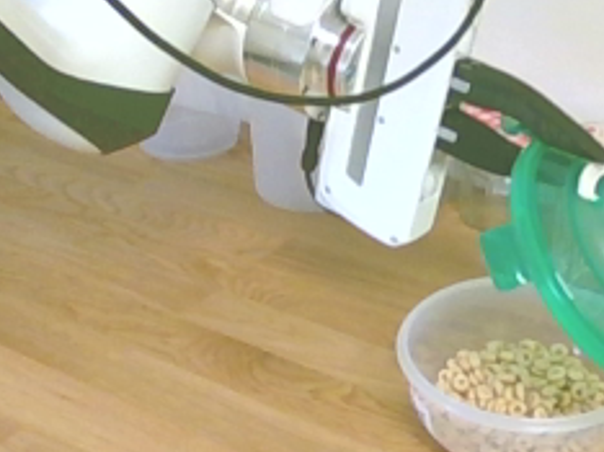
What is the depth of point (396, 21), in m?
0.570
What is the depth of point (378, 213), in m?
0.623
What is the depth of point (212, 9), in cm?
57.5
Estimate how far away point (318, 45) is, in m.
0.586
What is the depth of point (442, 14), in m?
0.552
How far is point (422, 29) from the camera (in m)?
0.562
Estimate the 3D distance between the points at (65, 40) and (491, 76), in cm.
23.3
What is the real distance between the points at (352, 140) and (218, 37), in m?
0.104
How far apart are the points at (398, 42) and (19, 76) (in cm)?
20.8
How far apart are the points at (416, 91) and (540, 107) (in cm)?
7.2
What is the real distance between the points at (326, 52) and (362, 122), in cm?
4.8
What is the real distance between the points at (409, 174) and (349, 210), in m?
0.054
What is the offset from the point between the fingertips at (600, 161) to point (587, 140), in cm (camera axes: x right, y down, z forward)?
-0.8, -1.1, -0.6
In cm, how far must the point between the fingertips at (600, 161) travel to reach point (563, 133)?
2.6
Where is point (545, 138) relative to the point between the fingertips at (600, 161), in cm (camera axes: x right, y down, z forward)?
-3.0, -1.3, 0.1
